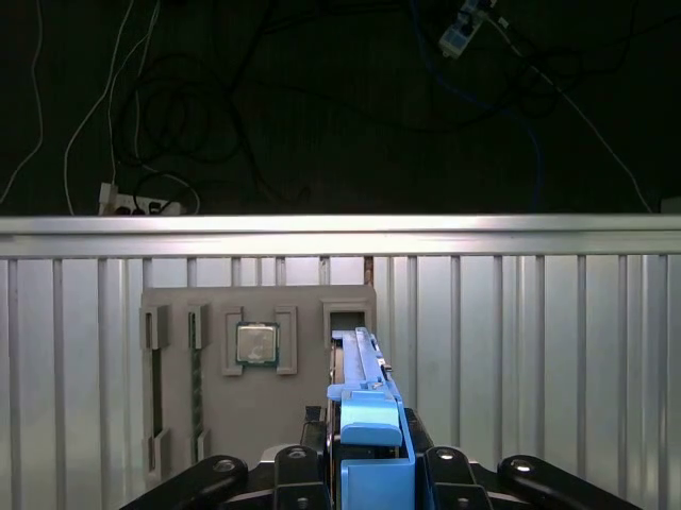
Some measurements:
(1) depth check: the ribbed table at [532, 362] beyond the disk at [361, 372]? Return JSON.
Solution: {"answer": true}
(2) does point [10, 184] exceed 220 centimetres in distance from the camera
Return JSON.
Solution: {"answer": false}
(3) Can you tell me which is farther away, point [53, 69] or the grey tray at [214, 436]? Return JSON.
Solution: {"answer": "point [53, 69]"}
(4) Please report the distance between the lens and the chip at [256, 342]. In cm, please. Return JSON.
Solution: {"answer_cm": 35.8}
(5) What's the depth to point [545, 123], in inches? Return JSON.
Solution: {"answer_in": 48.2}
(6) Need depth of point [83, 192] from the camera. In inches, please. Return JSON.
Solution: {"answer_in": 47.4}
